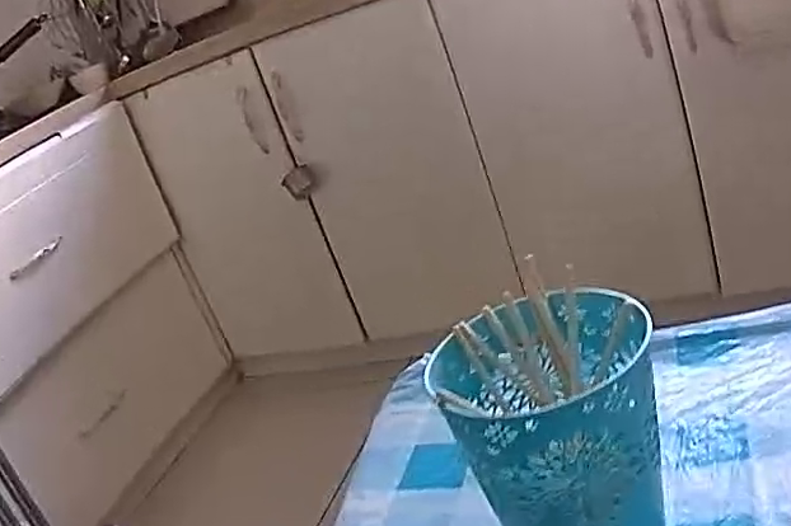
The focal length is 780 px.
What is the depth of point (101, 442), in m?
1.374
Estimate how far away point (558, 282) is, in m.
1.453
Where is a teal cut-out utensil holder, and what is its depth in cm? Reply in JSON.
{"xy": [569, 475], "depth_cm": 41.1}
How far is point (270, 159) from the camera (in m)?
1.471
